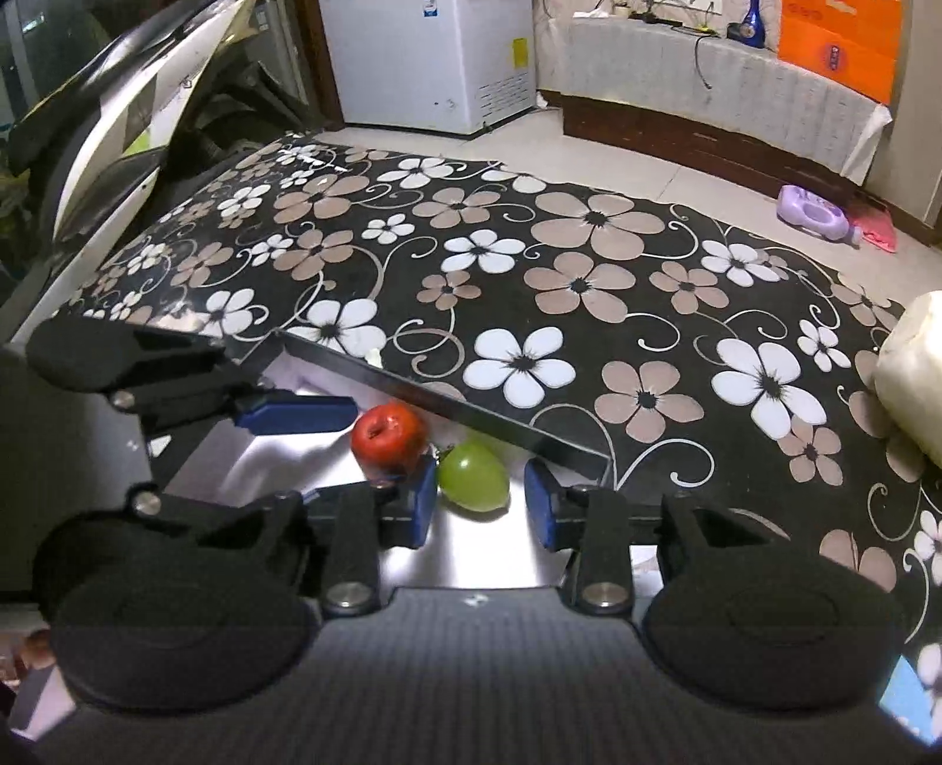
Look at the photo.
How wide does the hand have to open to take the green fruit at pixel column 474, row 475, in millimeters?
My estimate is 31 millimeters.
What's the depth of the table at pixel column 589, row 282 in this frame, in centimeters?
Roughly 27.6 centimeters from the viewpoint.
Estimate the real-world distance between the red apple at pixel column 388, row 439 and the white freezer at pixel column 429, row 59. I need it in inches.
About 69.2 inches, straight-line.
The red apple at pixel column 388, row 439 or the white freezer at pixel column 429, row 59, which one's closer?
I'd say the red apple.
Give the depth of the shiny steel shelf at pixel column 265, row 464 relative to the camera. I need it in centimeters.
Roughly 20.3 centimeters from the viewpoint.
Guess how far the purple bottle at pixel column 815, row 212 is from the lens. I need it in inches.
The camera is 40.3 inches from the purple bottle at pixel column 815, row 212.
